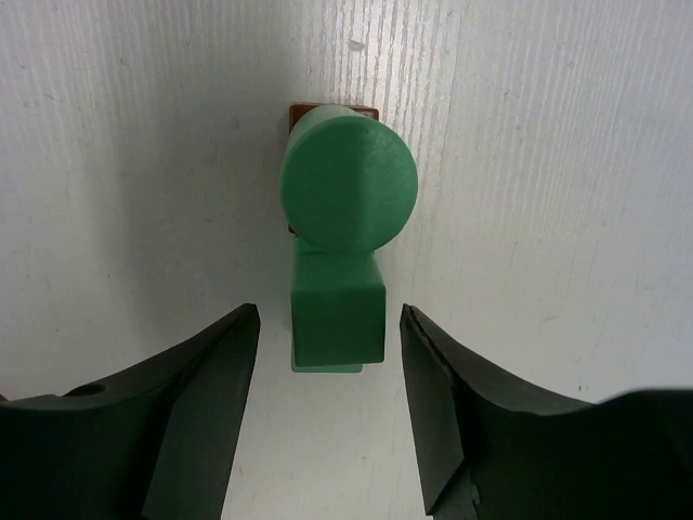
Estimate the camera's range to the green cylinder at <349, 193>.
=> roughly 8.7 centimetres
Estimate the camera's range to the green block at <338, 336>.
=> roughly 13.3 centimetres
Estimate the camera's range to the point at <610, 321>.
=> roughly 21.6 centimetres
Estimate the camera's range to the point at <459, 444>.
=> roughly 7.5 centimetres
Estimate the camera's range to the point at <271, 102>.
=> roughly 16.2 centimetres
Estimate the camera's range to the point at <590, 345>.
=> roughly 22.1 centimetres
